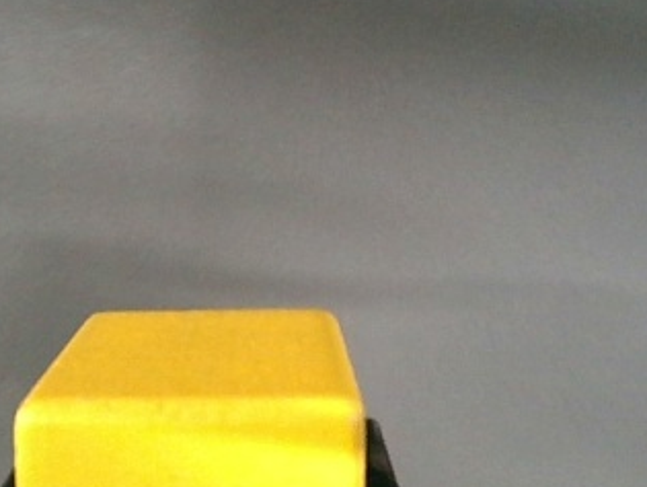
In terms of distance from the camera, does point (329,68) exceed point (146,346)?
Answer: Yes
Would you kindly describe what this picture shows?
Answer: A bright yellow block sits at the bottom left in front of a plain, slightly wavy grey surface.
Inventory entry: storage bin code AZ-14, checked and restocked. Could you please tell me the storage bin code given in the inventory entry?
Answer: AZ-14
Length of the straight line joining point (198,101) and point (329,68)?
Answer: 0.051 meters
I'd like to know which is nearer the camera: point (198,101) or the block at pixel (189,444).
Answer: The block at pixel (189,444)
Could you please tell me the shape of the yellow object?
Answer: Block-like, with rounded edges
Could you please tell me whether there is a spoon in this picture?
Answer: No, there is no spoon in view.
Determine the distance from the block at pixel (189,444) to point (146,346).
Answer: 0.030 meters
